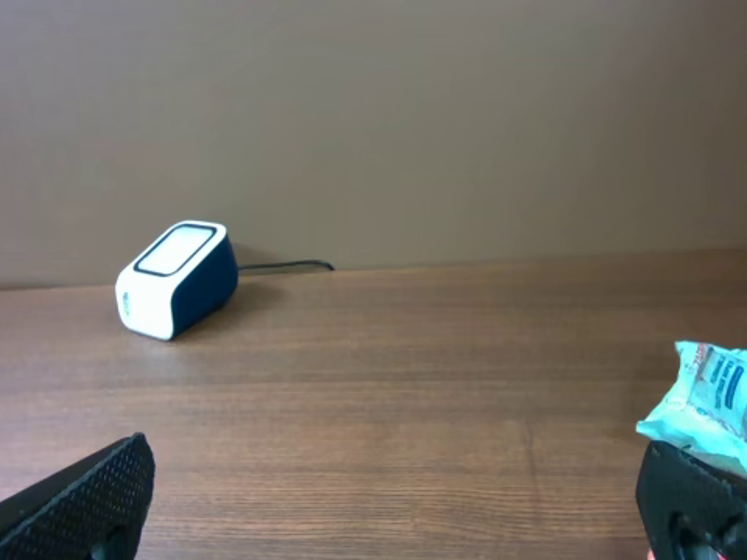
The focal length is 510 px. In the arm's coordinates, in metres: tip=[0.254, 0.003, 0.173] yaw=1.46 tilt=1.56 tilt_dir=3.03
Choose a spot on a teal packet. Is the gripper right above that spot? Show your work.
Teal packet: at (719, 414)
Where the gripper would land: below the picture
Error right in the picture ≈ 0.194 m
Error up in the picture ≈ 0.182 m
Picture right, in the arm's axes = (cos(yaw), sin(yaw)) = (cos(1.46), sin(1.46)) = (0.111, 0.994)
Picture up, in the arm's axes = (-sin(yaw), cos(yaw)) = (-0.994, 0.111)
Move = error right * picture right + error up * picture up = 0.194 * (0.111, 0.994) + 0.182 * (-0.994, 0.111) = (-0.159, 0.213) m
New position = tip + move = (0.254, 0.003) + (-0.159, 0.213) = (0.095, 0.216) m
Distance to move = sqrt((-0.159)^2 + 0.213^2) = 0.266 m
Lined up (within 0.02 m)? 0.266 >= 0.02, so no
